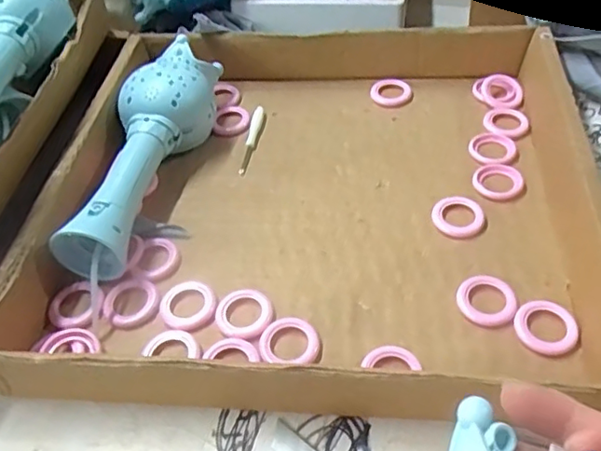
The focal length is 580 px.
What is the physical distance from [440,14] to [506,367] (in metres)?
0.443

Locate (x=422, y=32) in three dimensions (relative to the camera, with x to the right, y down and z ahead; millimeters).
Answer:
(112, -177, 527)

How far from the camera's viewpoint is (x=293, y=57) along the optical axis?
0.552 metres

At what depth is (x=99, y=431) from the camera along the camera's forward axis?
348 mm

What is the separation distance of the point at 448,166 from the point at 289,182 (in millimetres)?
130

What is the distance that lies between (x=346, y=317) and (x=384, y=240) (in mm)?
71

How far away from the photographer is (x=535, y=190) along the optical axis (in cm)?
43.8

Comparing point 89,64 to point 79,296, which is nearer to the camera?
point 79,296

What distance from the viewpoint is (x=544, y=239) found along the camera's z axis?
1.335 feet

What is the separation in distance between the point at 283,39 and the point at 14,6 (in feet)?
0.734

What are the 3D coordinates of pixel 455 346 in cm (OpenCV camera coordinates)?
(9.6, 7.5, 35.8)

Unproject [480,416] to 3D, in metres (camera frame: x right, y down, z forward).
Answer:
(0.060, 0.063, 0.190)

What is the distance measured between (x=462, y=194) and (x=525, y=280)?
0.283 feet

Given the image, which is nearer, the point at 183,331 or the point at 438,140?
the point at 183,331

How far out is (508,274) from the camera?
39.1 cm

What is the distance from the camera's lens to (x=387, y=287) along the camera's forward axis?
0.392 metres

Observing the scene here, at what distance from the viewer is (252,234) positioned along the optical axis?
1.423 feet

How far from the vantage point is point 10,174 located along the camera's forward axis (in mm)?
408

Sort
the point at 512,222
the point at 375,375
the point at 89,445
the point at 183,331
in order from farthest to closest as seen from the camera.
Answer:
1. the point at 512,222
2. the point at 183,331
3. the point at 89,445
4. the point at 375,375

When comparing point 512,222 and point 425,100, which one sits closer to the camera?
point 512,222

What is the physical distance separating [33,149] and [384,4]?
13.44 inches

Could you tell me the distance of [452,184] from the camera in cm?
45.0

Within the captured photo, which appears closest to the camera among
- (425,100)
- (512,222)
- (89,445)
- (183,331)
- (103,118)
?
(89,445)
